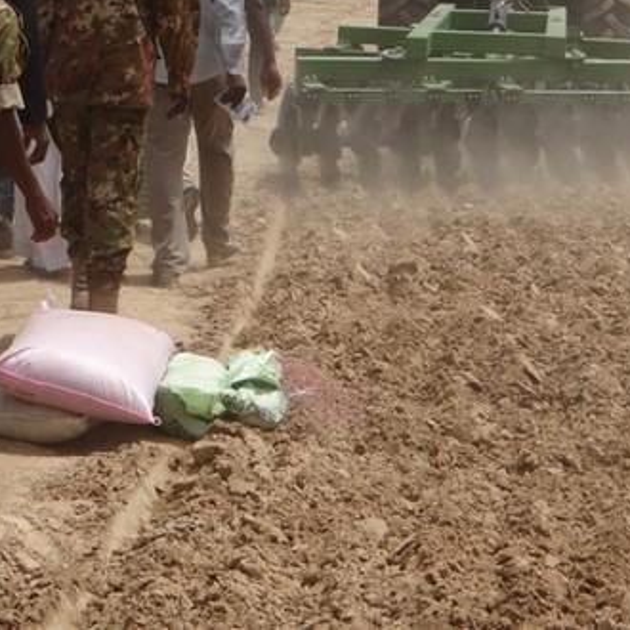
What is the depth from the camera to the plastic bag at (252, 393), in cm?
523.8
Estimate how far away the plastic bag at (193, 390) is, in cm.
520.7
